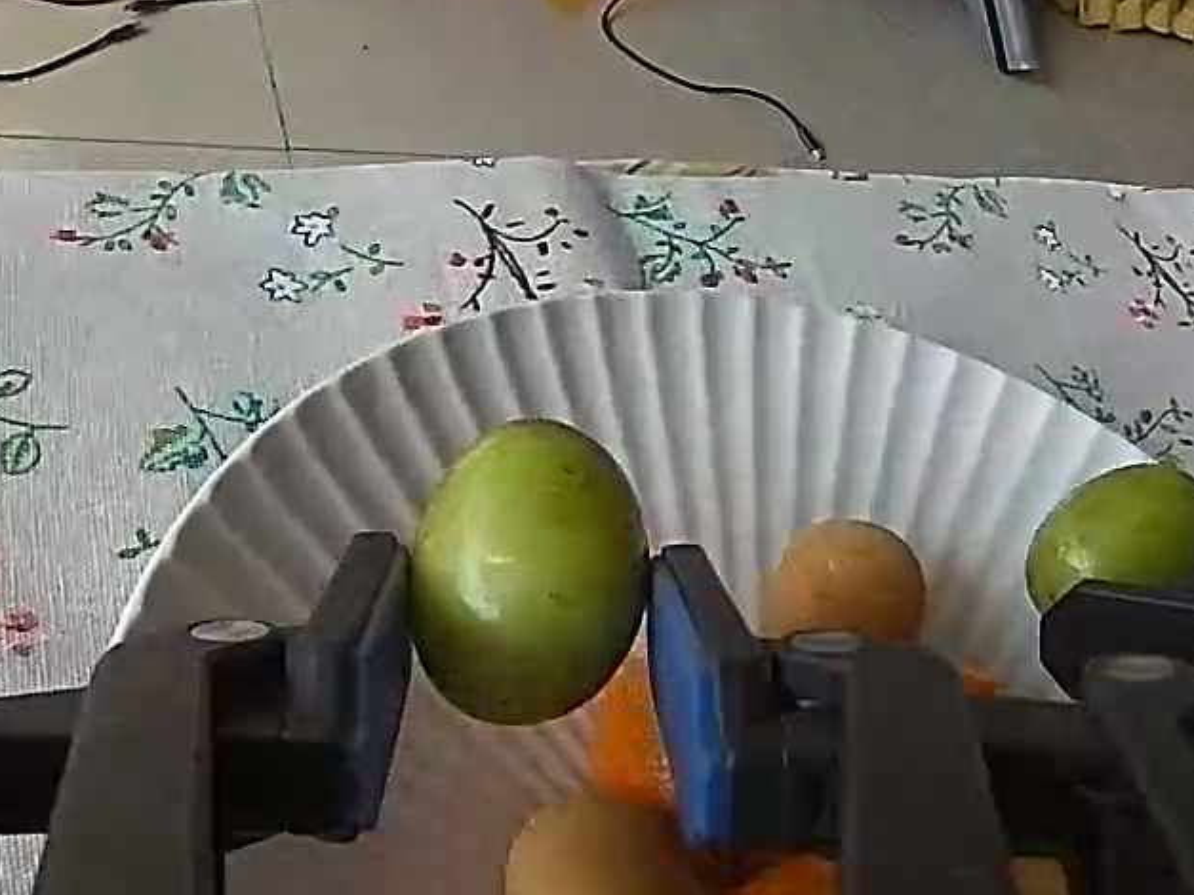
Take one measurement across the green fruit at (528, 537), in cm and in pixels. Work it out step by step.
Physical size ≈ 3.1 cm
Edge pixels: (528, 421), (528, 722)
Size in pixels = 722 - 421 = 301 px
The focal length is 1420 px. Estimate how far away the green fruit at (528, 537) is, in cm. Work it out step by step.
Distance from the camera = focal length × physical size / size in pixels = 1420 × 3.1 / 301 = 14.6 cm
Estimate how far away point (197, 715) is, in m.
0.091
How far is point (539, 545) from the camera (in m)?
0.136
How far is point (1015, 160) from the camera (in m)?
1.113
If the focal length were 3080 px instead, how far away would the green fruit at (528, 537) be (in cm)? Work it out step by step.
Distance from the camera = focal length × physical size / size in pixels = 3080 × 3.1 / 301 = 31.7 cm
